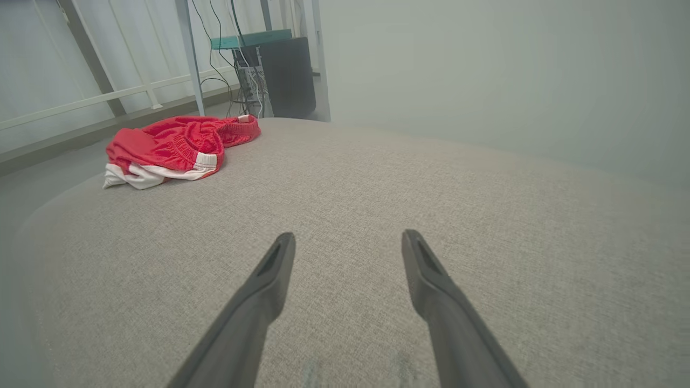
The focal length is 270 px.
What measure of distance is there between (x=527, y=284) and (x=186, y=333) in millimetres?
222

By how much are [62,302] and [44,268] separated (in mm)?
69

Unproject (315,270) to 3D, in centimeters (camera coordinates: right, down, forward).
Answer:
(-2.1, 5.6, 19.4)

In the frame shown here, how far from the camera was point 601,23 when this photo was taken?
0.431 metres

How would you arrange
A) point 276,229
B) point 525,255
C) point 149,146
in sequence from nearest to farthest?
1. point 525,255
2. point 276,229
3. point 149,146

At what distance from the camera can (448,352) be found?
0.066 meters

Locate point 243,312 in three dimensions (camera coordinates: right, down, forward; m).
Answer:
(-0.026, 0.031, 0.069)

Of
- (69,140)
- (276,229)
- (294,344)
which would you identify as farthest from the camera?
(69,140)

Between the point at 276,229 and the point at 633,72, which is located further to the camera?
the point at 633,72

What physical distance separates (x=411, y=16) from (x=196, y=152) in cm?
55.3

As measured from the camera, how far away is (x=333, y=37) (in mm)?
746

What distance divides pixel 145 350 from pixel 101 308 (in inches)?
2.77

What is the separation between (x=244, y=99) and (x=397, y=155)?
1136mm

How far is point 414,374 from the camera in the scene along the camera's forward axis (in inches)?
5.29

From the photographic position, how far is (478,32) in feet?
1.781

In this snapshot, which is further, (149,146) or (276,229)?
(149,146)

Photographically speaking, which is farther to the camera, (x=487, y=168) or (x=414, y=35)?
(x=414, y=35)

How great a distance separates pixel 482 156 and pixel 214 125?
384 mm

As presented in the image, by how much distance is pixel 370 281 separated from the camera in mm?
182

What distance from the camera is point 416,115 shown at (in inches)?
27.85

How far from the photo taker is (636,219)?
0.701 feet

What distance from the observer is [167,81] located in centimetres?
167.2

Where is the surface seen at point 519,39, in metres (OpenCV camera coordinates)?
(0.342, -0.299, 0.509)
